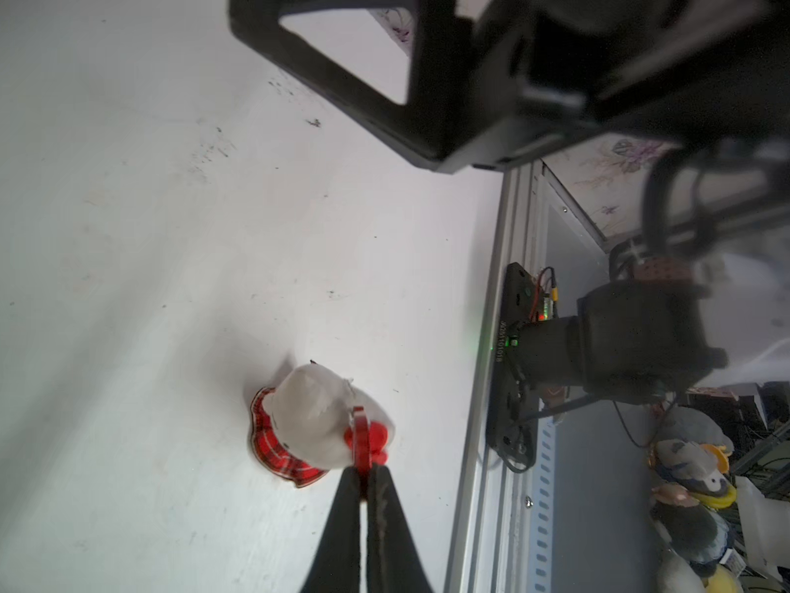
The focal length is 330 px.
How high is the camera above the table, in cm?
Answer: around 21.0 centimetres
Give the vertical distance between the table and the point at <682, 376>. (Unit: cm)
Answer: around 14.4 centimetres
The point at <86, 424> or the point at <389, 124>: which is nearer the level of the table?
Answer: the point at <86, 424>
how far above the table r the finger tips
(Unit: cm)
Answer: around 12.4 centimetres
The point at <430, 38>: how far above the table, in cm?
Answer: around 15.5 centimetres
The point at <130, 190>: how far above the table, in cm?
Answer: around 0.0 centimetres
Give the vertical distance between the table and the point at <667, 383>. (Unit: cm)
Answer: around 13.5 centimetres
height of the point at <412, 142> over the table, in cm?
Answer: around 14.2 centimetres
